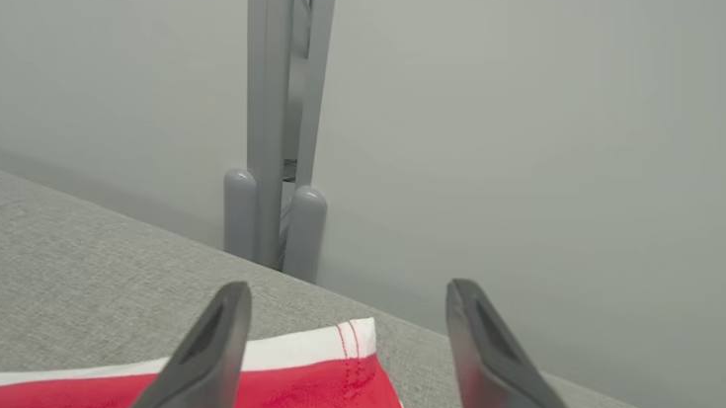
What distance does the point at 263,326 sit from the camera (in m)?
0.227

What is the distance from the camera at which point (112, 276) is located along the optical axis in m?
0.226

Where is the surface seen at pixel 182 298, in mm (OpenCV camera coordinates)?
(-85, 44, 224)

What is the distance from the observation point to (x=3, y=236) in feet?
0.765

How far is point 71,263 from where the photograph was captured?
22.7 centimetres

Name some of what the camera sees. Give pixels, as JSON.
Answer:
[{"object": "grey metal post", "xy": [277, 57]}]

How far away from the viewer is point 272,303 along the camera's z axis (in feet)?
0.787

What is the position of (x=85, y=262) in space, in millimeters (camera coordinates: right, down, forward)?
(-135, 28, 229)

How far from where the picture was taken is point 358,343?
0.732ft

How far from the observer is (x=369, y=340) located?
0.745 feet

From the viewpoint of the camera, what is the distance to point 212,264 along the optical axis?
0.822 feet
